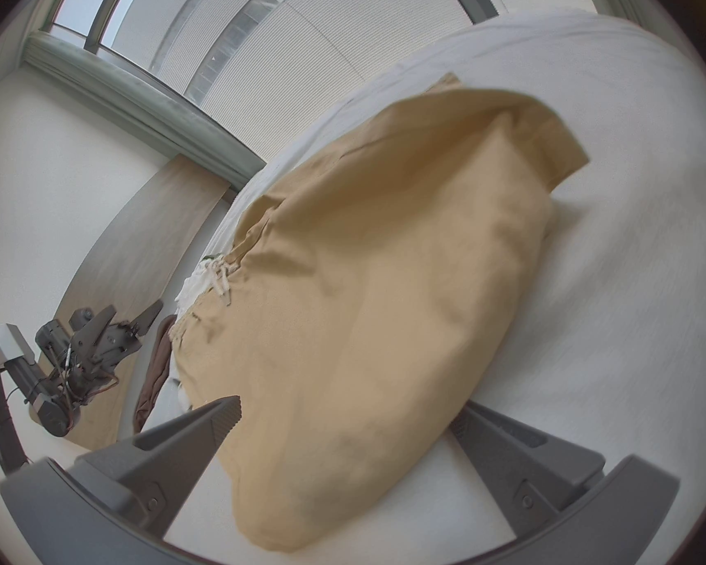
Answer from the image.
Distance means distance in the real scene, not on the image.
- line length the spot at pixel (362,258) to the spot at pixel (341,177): 2.0 inches
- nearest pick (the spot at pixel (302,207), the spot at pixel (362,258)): the spot at pixel (362,258)
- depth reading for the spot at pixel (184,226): 34.1 inches
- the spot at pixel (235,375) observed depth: 7.0 inches
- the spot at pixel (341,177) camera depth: 4.8 inches
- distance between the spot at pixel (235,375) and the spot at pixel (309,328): 4.3 inches
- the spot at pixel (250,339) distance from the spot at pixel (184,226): 42.0 inches
